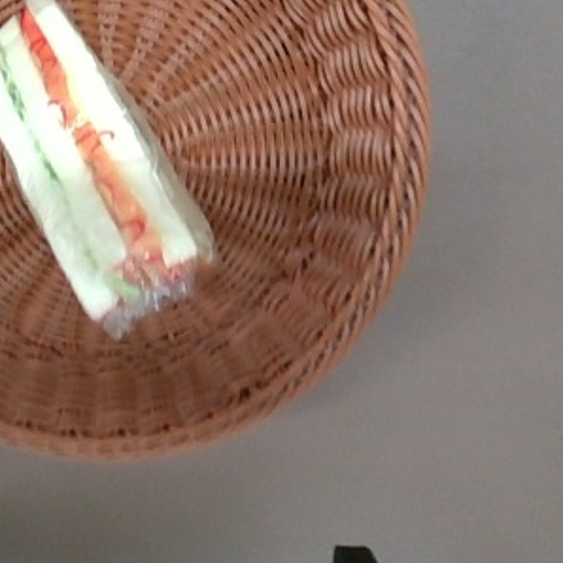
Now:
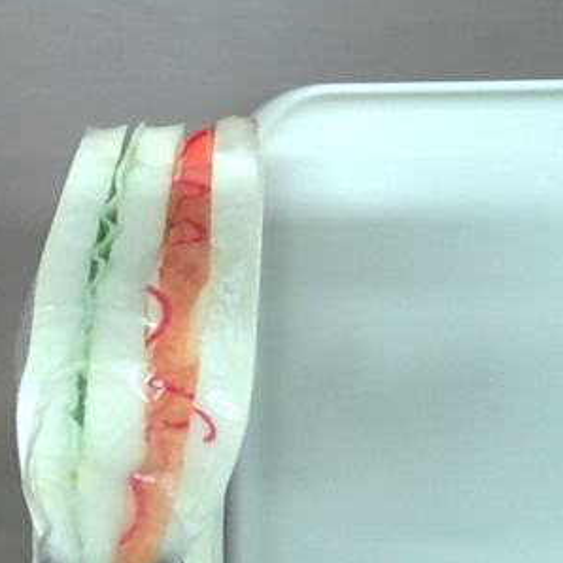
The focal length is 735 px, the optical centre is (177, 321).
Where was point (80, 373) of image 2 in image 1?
out of view
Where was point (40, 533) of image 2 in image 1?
moved
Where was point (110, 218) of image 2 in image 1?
out of view
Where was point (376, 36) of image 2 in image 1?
out of view
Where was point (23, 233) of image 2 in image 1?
[556, 111]
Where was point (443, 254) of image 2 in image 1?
out of view
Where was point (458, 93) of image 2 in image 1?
out of view
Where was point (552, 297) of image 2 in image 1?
out of view
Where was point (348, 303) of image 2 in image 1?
out of view
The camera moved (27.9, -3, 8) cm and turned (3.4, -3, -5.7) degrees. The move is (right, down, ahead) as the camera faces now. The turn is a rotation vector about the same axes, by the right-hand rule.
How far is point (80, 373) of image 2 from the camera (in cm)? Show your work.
In image 1: out of view, so can't triangulate
Depth ≈ 14.0 cm
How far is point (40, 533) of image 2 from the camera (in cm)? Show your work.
In image 1: it moved, so can't triangulate
Depth ≈ 13.0 cm
